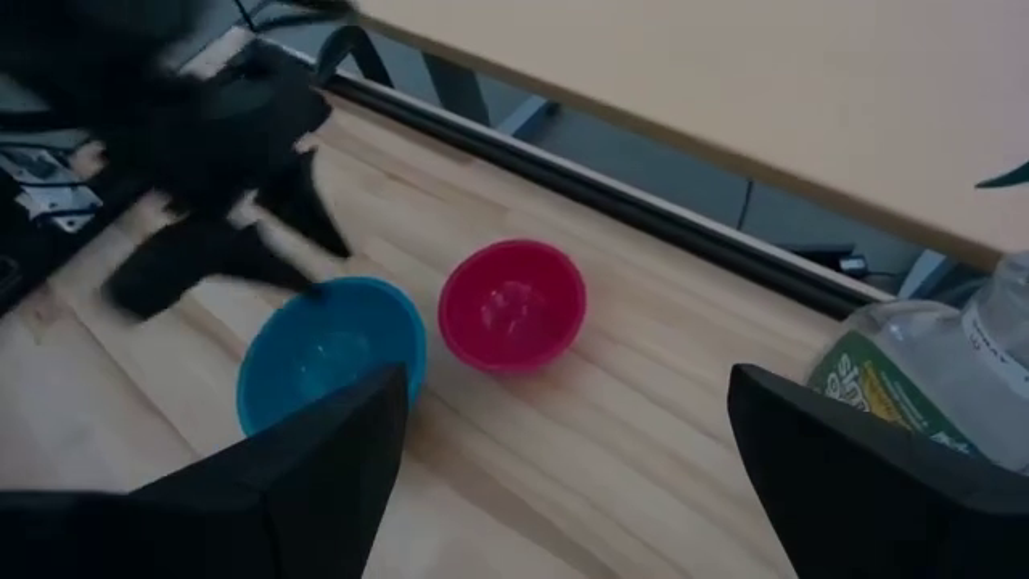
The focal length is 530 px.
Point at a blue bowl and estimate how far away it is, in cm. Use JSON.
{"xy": [338, 335], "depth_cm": 45.2}
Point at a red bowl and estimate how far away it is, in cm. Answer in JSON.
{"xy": [512, 299], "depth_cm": 44.3}
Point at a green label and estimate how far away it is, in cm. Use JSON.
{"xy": [856, 377], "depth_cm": 28.4}
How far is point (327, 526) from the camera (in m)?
0.072
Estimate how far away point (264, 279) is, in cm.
32.3
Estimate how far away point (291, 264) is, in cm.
32.9
